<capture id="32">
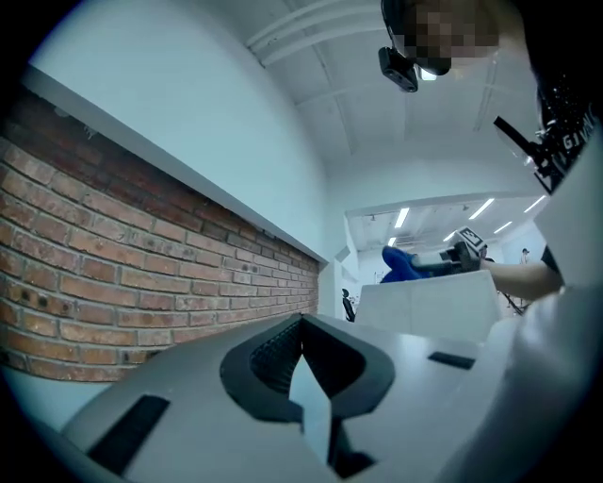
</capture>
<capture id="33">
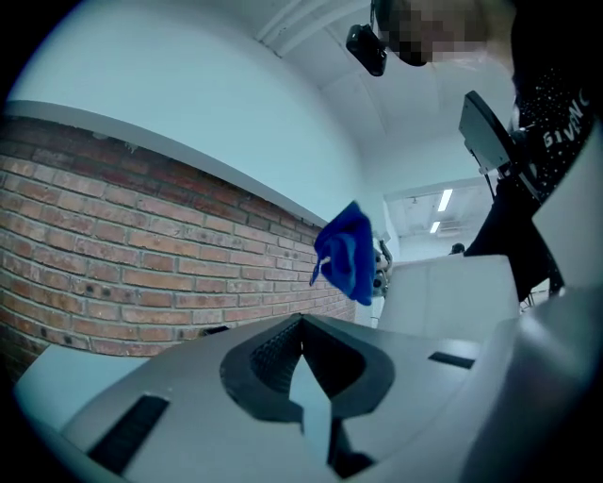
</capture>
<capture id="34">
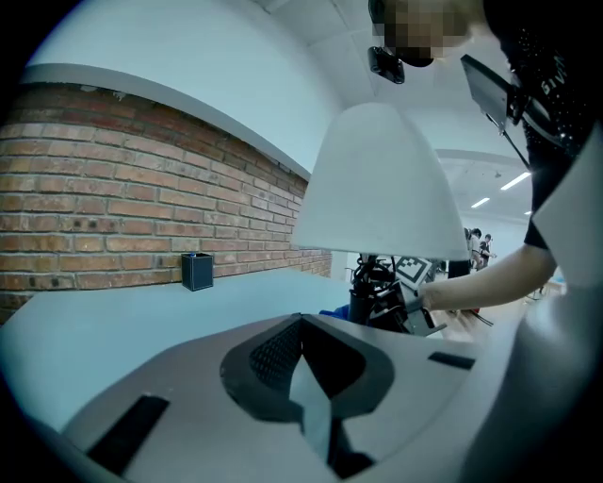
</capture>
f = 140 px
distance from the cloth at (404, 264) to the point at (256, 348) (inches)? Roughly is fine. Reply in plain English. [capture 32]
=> As the crow flies, the cloth at (404, 264) to the point at (256, 348) is 11 in.
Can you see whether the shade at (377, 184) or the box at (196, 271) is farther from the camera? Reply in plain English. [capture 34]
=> In terms of distance to the camera, between the shade at (377, 184) and the box at (196, 271) the larger belongs to the box.
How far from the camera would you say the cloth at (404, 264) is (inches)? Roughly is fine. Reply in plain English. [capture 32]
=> In camera coordinates, the cloth at (404, 264) has a depth of 9 in.
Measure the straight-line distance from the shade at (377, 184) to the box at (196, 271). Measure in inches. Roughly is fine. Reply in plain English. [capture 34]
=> As the crow flies, the shade at (377, 184) to the box at (196, 271) is 21 in.
